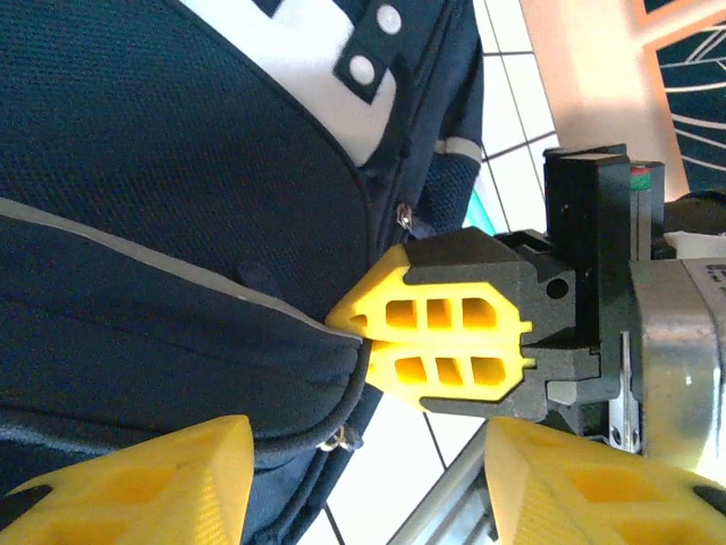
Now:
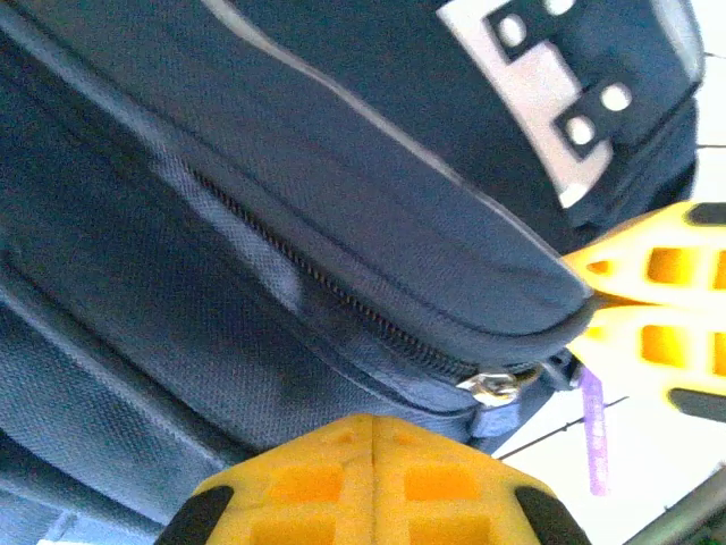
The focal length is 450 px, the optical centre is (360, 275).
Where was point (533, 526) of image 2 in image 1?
on the gripper
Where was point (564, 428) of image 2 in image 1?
hidden
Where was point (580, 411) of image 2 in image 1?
hidden
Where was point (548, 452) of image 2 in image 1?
hidden
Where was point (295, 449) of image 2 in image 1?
on the gripper
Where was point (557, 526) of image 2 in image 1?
on the gripper
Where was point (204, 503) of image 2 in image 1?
on the gripper
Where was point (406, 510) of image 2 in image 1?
on the gripper
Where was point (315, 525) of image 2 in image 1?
on the gripper
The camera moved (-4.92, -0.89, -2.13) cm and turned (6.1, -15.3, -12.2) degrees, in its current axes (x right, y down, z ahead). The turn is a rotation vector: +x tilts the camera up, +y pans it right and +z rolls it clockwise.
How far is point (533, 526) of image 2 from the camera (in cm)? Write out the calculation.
In image 1: it moves with the camera, so can't triangulate
Depth by eye ~ 5.5 cm
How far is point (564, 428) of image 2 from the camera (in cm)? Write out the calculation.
In image 1: hidden, so can't triangulate
Depth by eye ~ 31.0 cm
